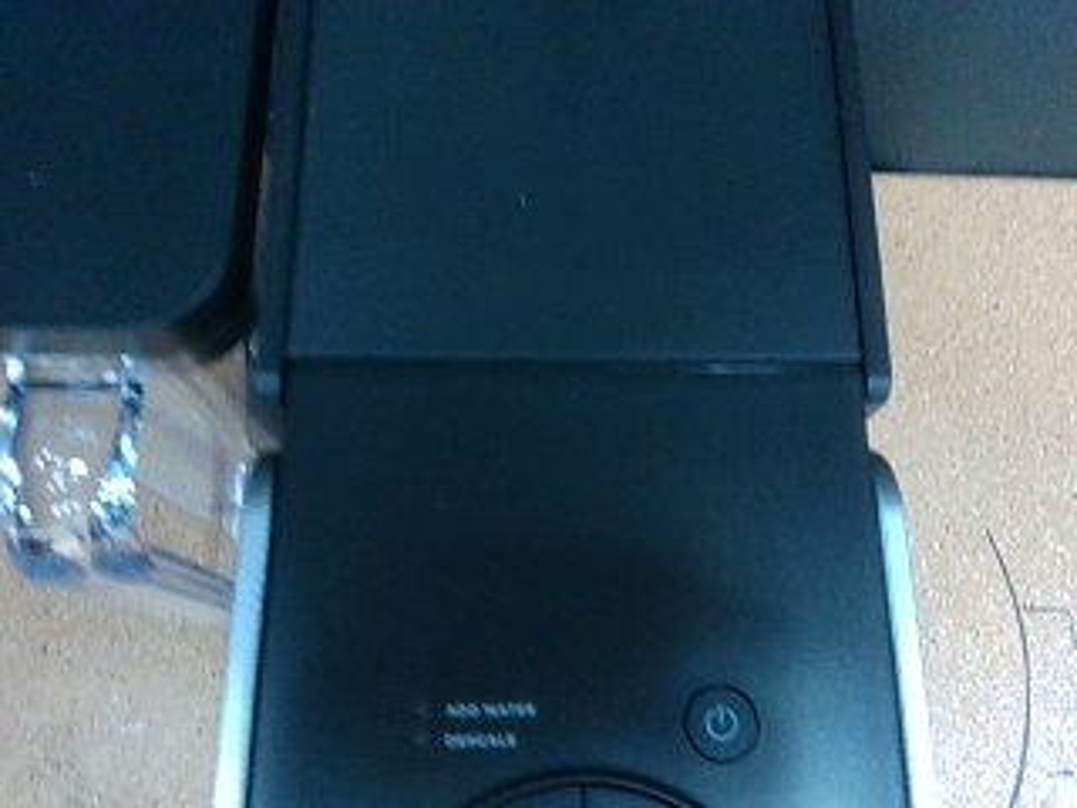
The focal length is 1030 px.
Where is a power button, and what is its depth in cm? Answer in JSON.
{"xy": [718, 722], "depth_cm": 17.3}
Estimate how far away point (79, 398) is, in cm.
21.8
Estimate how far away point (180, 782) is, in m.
0.451
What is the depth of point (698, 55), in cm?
21.5
